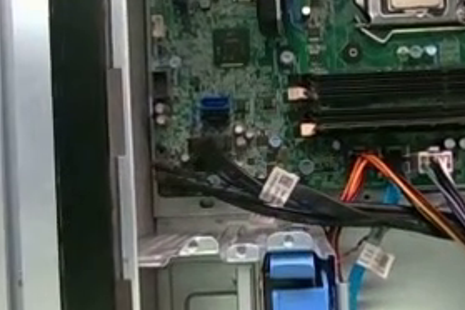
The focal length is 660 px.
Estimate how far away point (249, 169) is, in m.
0.386
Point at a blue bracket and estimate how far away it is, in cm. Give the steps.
Location: (297, 282)
Edge pixels: (273, 307), (331, 303)
Size in pixels = √((331 - 273)² + (307 - 303)²) = 58 px
Real size ≈ 2.2 cm
Depth = focal length × real size / size in pixels = 660 × 2.2 / 58 = 25.0 cm
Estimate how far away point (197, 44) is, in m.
0.390
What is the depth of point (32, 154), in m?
0.410
